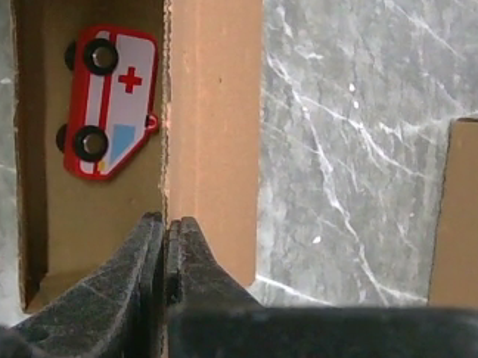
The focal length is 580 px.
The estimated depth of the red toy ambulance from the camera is 10 inches.
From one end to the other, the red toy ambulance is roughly 3 inches.
